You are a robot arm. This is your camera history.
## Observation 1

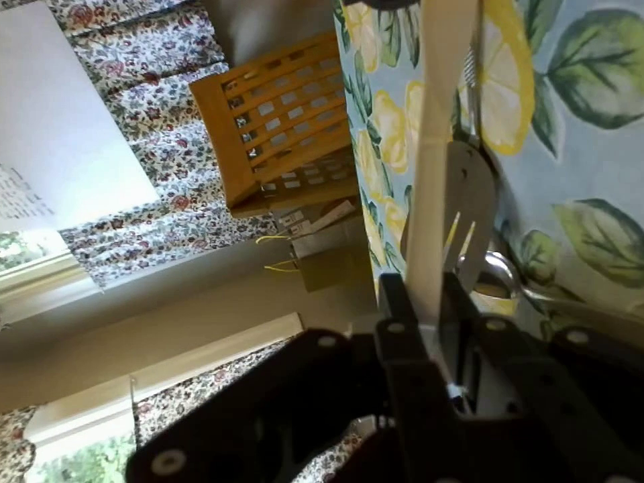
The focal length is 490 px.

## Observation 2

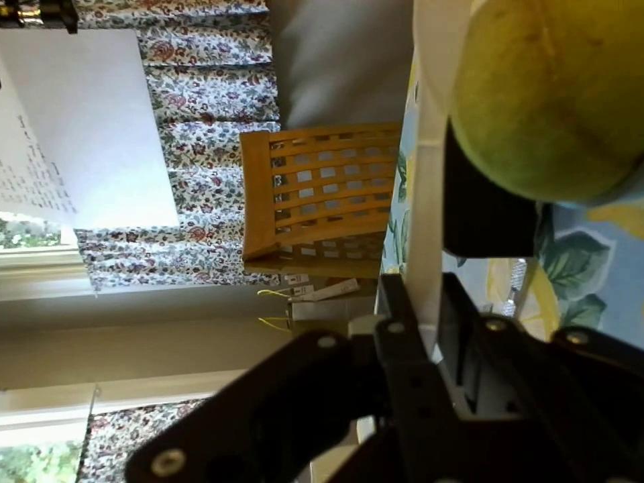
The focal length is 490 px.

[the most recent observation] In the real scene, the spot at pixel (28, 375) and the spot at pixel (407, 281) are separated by 1.87 m, point to point.
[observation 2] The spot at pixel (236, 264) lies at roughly 1.70 m from the camera.
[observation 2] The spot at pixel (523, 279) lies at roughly 0.25 m from the camera.
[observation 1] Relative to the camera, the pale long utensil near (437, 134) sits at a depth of 0.16 m.
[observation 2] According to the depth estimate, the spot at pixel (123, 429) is 1.52 m from the camera.
